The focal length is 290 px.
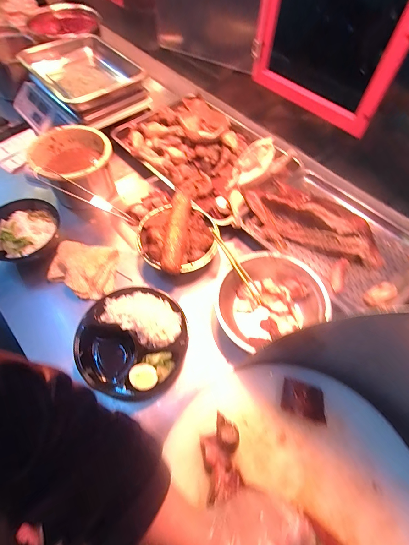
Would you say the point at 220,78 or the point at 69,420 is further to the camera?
the point at 220,78

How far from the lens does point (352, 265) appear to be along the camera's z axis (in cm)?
65.6

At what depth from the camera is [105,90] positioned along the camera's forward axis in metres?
0.827

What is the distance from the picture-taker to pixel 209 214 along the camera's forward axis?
2.354ft

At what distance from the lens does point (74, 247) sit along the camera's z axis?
2.233ft

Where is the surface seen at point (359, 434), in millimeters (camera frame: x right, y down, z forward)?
(255, 267, 476)

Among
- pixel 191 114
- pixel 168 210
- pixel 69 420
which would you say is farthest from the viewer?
pixel 191 114

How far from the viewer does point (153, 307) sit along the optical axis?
58.9 centimetres

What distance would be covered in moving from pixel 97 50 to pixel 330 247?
1.055m

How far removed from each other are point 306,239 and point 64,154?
0.678 m

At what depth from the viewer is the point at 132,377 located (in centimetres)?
51.3

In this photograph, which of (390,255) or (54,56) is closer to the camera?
(390,255)

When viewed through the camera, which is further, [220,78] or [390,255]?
[220,78]

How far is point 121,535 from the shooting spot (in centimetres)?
26.0

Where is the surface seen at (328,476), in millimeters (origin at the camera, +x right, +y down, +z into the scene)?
(191, 313, 443)

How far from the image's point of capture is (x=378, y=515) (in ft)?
1.369

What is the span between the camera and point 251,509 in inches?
12.48

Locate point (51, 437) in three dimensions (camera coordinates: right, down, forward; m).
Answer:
(-0.126, 0.136, 0.237)

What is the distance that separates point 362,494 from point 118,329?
0.484 metres

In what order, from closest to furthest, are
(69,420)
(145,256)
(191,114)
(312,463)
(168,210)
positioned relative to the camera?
(69,420), (312,463), (145,256), (168,210), (191,114)

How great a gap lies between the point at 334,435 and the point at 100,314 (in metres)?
0.477

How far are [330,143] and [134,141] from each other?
0.585 meters

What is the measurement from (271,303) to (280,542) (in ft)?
1.298
